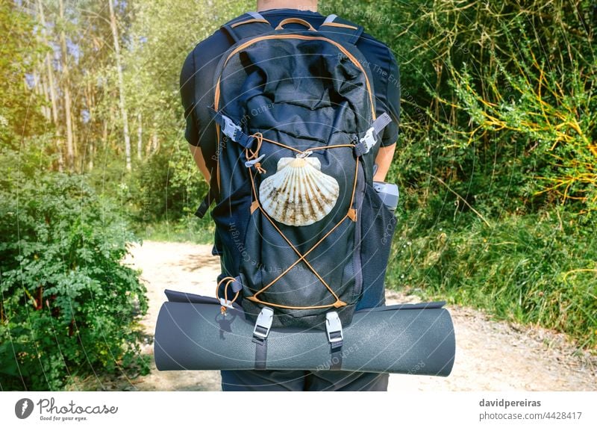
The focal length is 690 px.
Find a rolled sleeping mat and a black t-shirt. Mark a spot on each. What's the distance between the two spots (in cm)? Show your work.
Rolled sleeping mat: pixel (301, 346), depth ≈ 129.3 cm
Black t-shirt: pixel (223, 42), depth ≈ 128.7 cm
Gap in the image plane ≈ 58.7 cm
Depth gap = 129.3 - 128.7 = 0.6 cm
Distance = sqrt(gap in the image plane^2 + depth gap^2) = sqrt(58.7^2 + 0.6^2) = 58.7 cm
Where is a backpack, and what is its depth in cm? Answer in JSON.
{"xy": [296, 174], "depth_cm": 120.9}
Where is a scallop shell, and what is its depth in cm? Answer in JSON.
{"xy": [298, 192], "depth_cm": 121.1}
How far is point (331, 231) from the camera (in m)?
1.258
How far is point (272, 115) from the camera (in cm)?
122.3
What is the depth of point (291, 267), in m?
1.241
